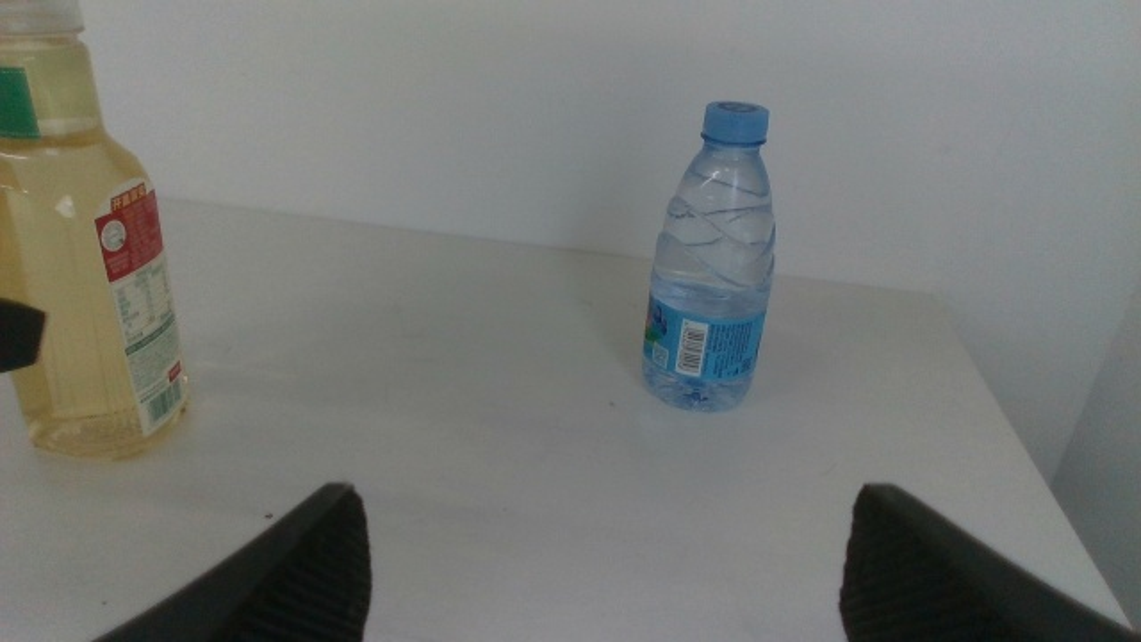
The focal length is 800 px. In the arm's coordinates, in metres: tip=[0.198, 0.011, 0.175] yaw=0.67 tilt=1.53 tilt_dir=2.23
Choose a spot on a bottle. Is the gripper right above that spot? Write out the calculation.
Bottle: pixel (710, 279)
Going straight down, the gripper lands: below the picture
Error right in the picture ≈ 0.071 m
Error up in the picture ≈ 0.304 m
Picture right, in the arm's axes = (cos(yaw), sin(yaw)) = (cos(0.67), sin(0.67)) = (0.784, 0.621)
Picture up, in the arm's axes = (-sin(yaw), cos(yaw)) = (-0.621, 0.784)
Move = error right · picture right + error up · picture up = 0.071 · (0.784, 0.621) + 0.304 · (-0.621, 0.784) = (-0.133, 0.282) m
New position = tip + move = (0.198, 0.011) + (-0.133, 0.282) = (0.065, 0.293) m
Length of the move = √((-0.133)² + 0.282²) = 0.312 m
Lined up (within 0.02 m)? 0.312 ≥ 0.02, so no
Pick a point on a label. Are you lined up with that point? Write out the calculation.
Label: pixel (699, 346)
Going straight down, the gripper lands: below the picture
Error right in the picture ≈ 0.070 m
Error up in the picture ≈ 0.306 m
Picture right, in the arm's axes = (cos(yaw), sin(yaw)) = (cos(0.67), sin(0.67)) = (0.784, 0.621)
Picture up, in the arm's axes = (-sin(yaw), cos(yaw)) = (-0.621, 0.784)
Move = error right · picture right + error up · picture up = 0.070 · (0.784, 0.621) + 0.306 · (-0.621, 0.784) = (-0.135, 0.283) m
New position = tip + move = (0.198, 0.011) + (-0.135, 0.283) = (0.063, 0.294) m
Length of the move = √((-0.135)² + 0.283²) = 0.314 m
Lined up (within 0.02 m)? 0.314 ≥ 0.02, so no
